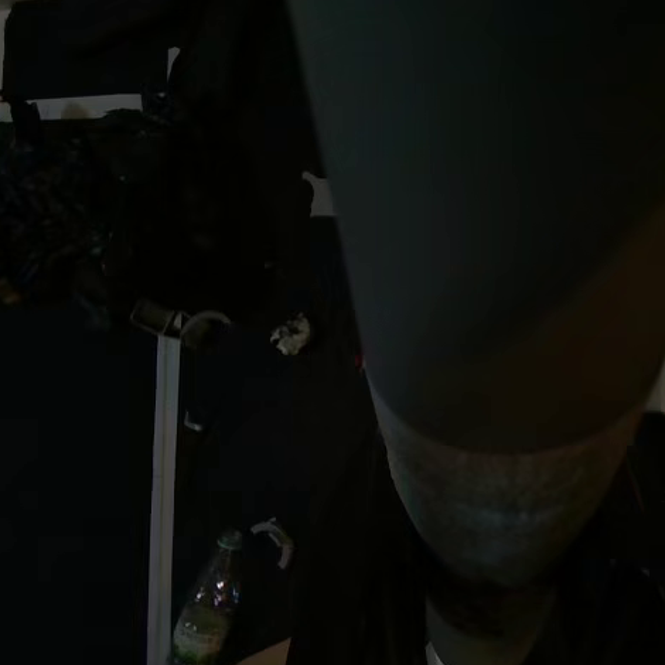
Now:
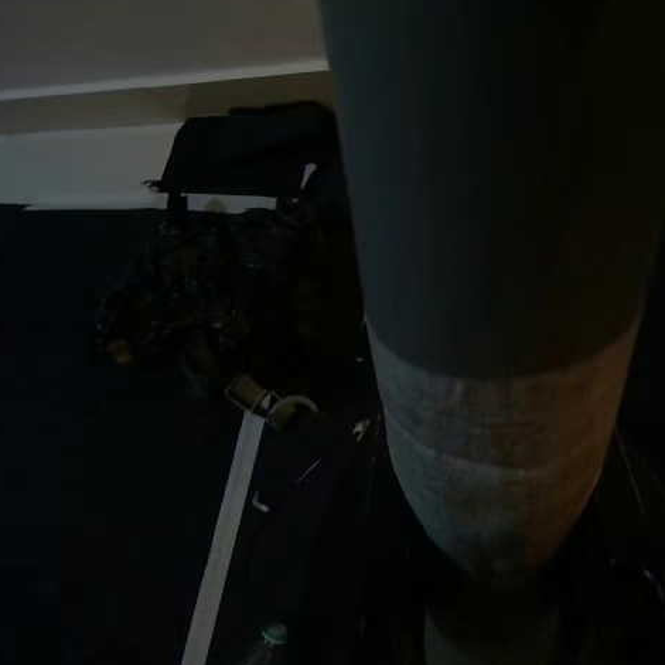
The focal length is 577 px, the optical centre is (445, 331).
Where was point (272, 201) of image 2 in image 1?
[136, 99]
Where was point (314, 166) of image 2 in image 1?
[178, 50]
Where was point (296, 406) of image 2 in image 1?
[209, 322]
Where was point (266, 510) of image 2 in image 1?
[199, 429]
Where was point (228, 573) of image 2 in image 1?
[175, 492]
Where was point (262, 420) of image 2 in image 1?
[177, 342]
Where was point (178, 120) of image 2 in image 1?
[5, 7]
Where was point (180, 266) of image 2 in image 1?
[45, 189]
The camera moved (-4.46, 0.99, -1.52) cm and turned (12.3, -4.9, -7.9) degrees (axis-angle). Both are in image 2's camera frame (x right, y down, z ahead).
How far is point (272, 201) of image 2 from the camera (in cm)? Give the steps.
Same point in image 1: (136, 99)
Lens distortion: small
Corrected for the turn = (136, 99) rotated by (-12.3, 4.9, 7.9) degrees = (237, 207)
Shift in x = 237 - 272 = -35 px
Pixels from centre = 237 - 445 = -208 px
Depth = (focal length × move right - pixels from centre × move ahead) / shift = (577 × (-4.46) - (-208) × (-1.52)) / (-35) = (-2573.42 - 316.16) / (-35) = -2889.58 / (-35) = 82.6 cm
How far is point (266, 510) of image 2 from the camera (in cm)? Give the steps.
Same point in image 1: (199, 429)
Lens distortion: small
Corrected for the turn = (199, 429) rotated by (-12.3, 4.9, 7.9) degrees = (224, 524)
Shift in x = 224 - 266 = -42 px
Pixels from centre = 224 - 445 = -221 px
Depth = (focal length × move right - pixels from centre × move ahead) / shift = (577 × (-4.46) - (-221) × (-1.52)) / (-42) = (-2573.42 - 335.92) / (-42) = -2909.34 / (-42) = 69.3 cm
